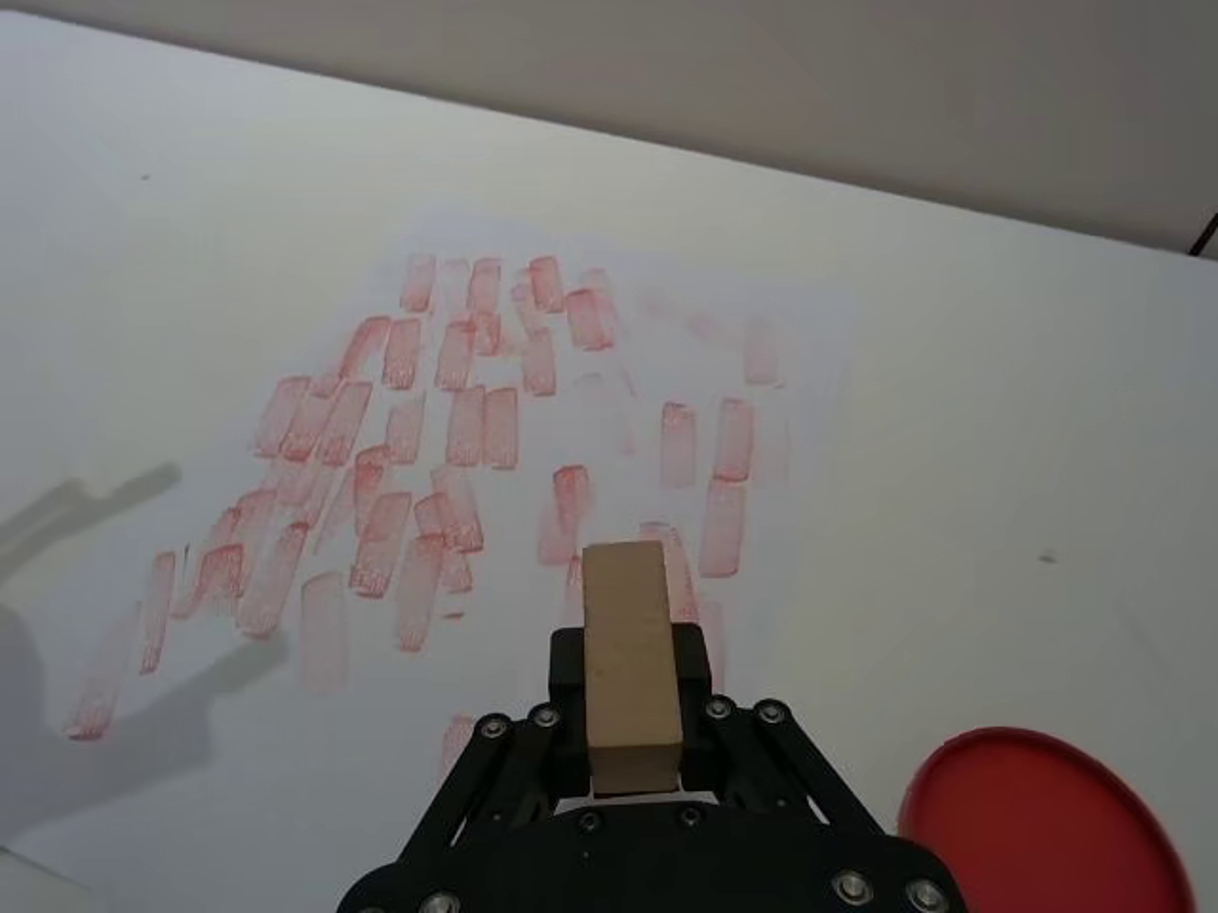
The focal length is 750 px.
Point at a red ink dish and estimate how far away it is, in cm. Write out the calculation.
Pixel: (1068, 837)
Opposite edges: (899, 820), (1156, 820)
Size in the image = 1156 − 899 = 257 px
Physical size ≈ 6.3 cm
Distance = focal length × physical size / size in the image = 750 × 6.3 / 257 = 18.4 cm
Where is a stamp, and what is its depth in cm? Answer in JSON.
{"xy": [632, 662], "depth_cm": 15.2}
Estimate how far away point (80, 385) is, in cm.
28.5
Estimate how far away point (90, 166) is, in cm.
37.5
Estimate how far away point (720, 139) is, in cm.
39.2
